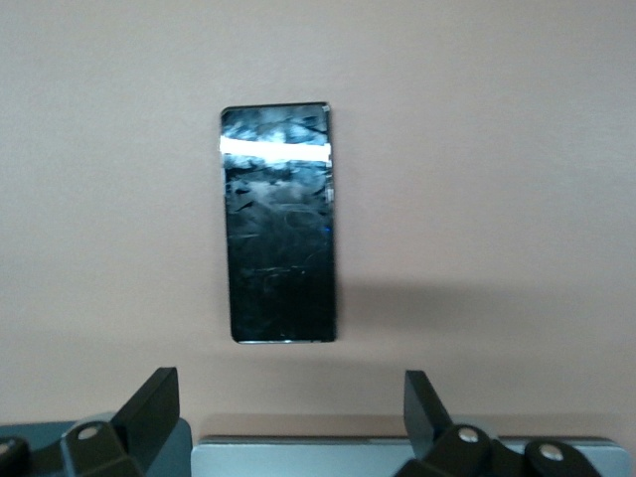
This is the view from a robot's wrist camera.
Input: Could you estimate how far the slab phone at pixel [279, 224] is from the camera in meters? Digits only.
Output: 0.256
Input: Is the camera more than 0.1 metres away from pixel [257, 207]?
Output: Yes.
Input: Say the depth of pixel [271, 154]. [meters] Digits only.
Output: 0.253
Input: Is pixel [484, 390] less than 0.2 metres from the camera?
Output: No.
